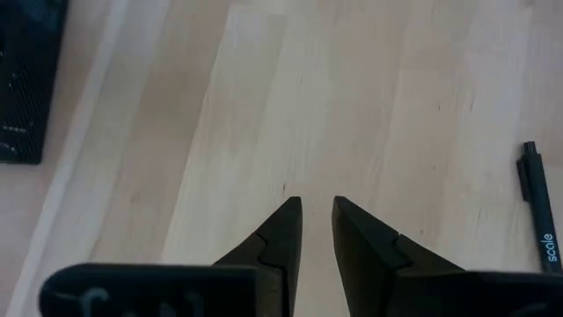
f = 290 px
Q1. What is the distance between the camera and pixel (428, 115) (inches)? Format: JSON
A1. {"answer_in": 8.4}

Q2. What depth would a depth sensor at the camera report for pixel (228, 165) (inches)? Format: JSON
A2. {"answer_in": 8.2}

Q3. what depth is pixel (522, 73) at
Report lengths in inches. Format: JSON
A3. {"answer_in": 8.6}

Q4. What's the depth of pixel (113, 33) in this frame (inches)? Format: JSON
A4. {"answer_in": 8.8}

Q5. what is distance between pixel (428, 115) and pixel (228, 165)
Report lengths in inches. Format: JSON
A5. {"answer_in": 6.1}

